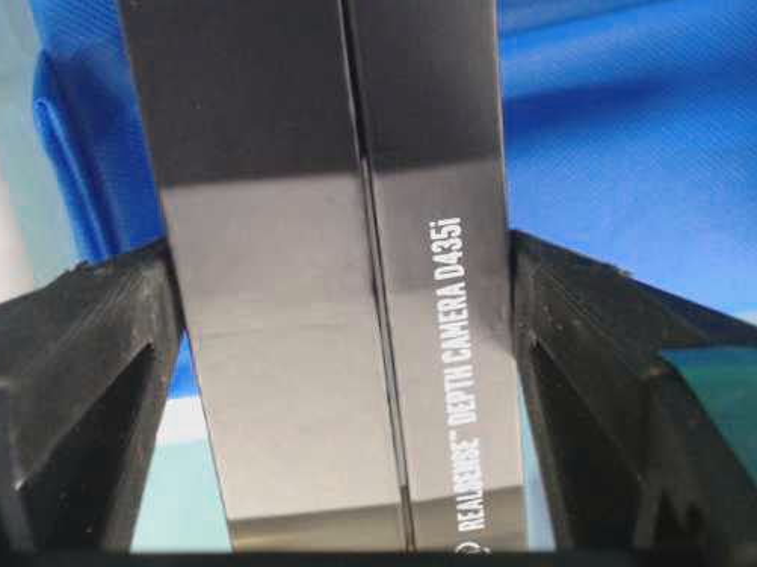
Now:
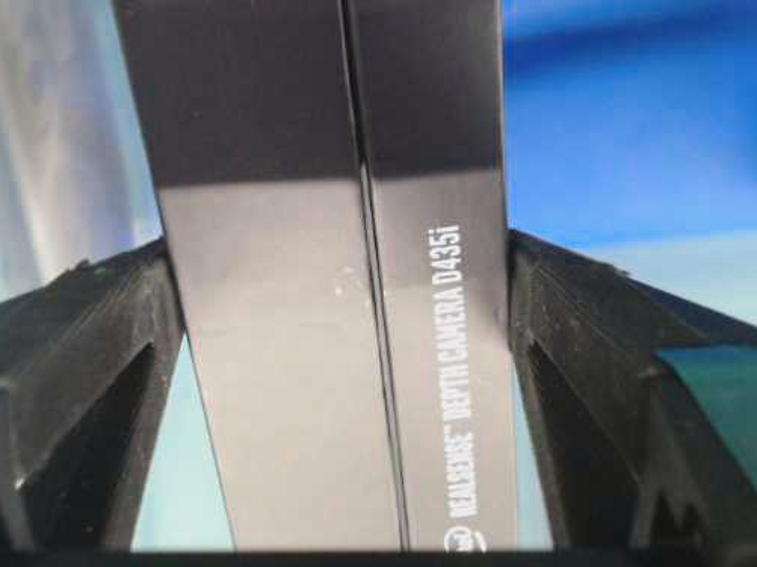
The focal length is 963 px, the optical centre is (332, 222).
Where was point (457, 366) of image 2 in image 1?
moved
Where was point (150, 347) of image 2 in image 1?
on the gripper
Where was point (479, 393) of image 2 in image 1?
moved
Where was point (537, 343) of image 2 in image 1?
on the gripper
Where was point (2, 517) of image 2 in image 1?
on the gripper
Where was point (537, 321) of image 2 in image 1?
on the gripper
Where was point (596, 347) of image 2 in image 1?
on the gripper
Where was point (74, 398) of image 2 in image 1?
on the gripper
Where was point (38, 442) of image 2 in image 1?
on the gripper
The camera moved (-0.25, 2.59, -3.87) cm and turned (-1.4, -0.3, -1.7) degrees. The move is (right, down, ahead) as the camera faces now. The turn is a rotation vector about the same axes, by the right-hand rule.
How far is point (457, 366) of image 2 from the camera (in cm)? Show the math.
Same point in image 1: it moved, so can't triangulate
Depth: about 15.5 cm
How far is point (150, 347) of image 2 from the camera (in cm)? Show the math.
Same point in image 1: it moves with the camera, so can't triangulate
Depth: about 14.5 cm
